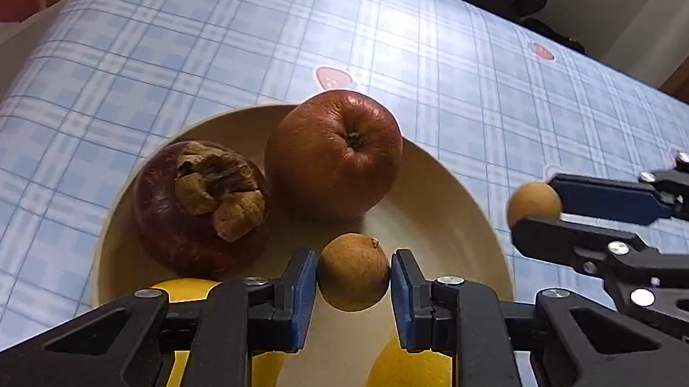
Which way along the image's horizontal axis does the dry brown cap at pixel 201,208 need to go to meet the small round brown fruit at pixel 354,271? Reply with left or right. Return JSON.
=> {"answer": "right"}
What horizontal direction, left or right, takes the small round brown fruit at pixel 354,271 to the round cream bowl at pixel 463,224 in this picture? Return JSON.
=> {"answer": "right"}
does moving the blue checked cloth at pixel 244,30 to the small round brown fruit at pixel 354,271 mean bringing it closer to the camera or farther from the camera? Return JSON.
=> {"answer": "closer"}
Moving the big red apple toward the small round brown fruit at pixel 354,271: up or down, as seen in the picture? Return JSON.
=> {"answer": "down"}
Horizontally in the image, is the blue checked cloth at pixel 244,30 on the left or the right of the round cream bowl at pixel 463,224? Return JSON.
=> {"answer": "left"}
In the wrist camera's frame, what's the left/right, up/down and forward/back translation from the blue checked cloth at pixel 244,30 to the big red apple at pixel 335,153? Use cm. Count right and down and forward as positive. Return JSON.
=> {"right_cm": 7, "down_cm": 8, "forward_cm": -11}
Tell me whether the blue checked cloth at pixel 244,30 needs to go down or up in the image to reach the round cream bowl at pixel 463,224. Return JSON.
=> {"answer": "down"}
